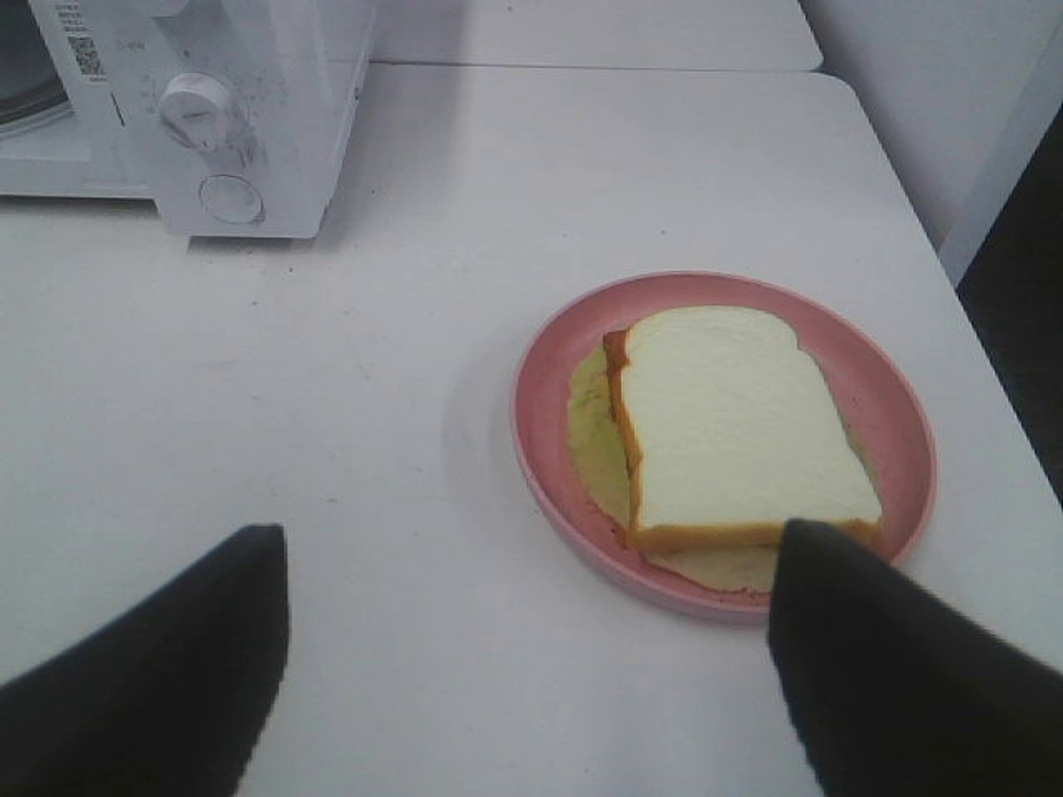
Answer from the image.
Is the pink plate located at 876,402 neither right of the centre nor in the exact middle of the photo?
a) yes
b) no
b
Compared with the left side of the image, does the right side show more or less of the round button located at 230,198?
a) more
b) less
b
